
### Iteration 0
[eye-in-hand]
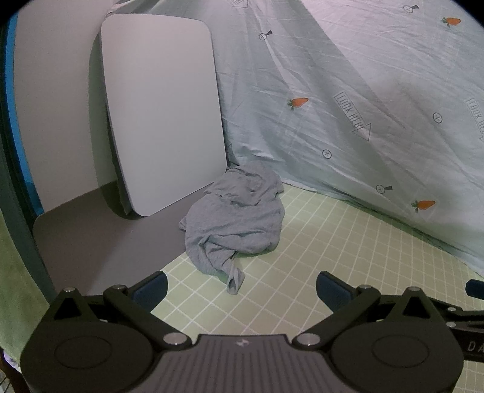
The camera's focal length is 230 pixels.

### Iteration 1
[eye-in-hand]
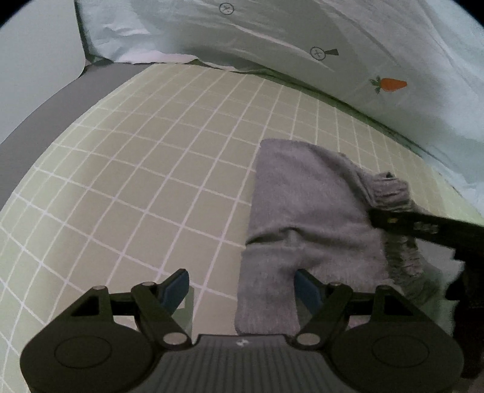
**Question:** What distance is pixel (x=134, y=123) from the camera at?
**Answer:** 27.3 cm

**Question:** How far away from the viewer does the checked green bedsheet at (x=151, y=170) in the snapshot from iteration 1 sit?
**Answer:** 23.5 cm

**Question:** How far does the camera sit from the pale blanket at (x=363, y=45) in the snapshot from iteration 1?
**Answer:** 27.2 cm

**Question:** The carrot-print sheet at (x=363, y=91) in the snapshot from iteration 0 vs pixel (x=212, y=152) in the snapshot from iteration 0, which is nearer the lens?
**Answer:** the carrot-print sheet at (x=363, y=91) in the snapshot from iteration 0

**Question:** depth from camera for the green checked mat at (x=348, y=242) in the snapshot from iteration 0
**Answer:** 53.1 cm

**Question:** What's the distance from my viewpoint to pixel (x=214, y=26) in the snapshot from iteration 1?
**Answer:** 32.2 cm

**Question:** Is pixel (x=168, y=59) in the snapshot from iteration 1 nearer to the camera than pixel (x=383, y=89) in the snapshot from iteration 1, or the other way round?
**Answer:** pixel (x=383, y=89) in the snapshot from iteration 1

